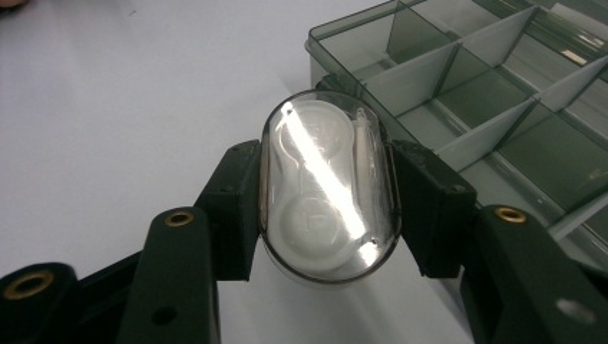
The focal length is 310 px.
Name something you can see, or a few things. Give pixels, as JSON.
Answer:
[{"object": "small clear capsule case", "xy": [329, 188]}]

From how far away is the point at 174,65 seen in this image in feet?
0.722

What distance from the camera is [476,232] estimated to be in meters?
0.070

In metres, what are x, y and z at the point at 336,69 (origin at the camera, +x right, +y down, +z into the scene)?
(0.016, -0.051, 0.156)

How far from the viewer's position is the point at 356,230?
0.268 feet

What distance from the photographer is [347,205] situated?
0.270 ft

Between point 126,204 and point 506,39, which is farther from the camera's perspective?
point 506,39

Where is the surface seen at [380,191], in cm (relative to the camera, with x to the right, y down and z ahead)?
(2.2, 0.6, 8.9)

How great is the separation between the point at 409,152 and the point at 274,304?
0.293 ft

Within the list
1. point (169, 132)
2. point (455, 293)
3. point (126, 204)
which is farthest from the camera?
point (169, 132)

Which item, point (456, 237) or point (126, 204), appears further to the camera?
point (126, 204)

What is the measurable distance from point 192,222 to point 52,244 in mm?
133

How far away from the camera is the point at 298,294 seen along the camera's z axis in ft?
0.450

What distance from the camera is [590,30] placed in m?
0.164

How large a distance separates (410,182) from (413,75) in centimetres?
10.0

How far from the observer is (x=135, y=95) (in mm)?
205

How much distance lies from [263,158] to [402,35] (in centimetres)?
15.0

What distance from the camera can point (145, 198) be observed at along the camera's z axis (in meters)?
0.164
